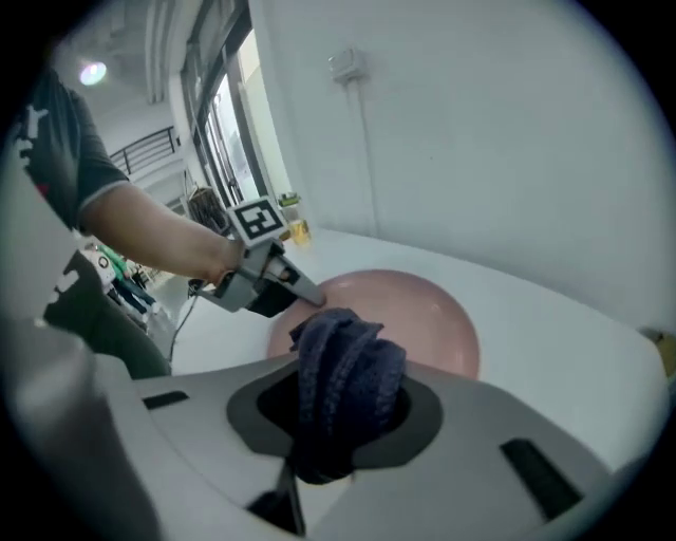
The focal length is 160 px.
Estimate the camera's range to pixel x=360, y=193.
The image puts pixel x=360, y=193 at a depth of 47.6 cm.
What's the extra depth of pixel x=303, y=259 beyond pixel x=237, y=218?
From the viewpoint, pixel x=303, y=259 is farther than pixel x=237, y=218 by approximately 28.7 cm.
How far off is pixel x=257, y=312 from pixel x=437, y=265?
In the real scene, pixel x=437, y=265 and pixel x=257, y=312 are separated by 36.4 cm, point to point.
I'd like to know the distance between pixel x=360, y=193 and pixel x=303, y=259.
Measured in 3D, the distance from pixel x=360, y=193 to pixel x=303, y=259 is 27.3 cm.
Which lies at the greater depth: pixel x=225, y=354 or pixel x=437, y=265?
Out of pixel x=225, y=354 and pixel x=437, y=265, the one further from the camera is pixel x=437, y=265.
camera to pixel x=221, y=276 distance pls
In this image, the depth of pixel x=221, y=276 is roughly 18.3 cm.
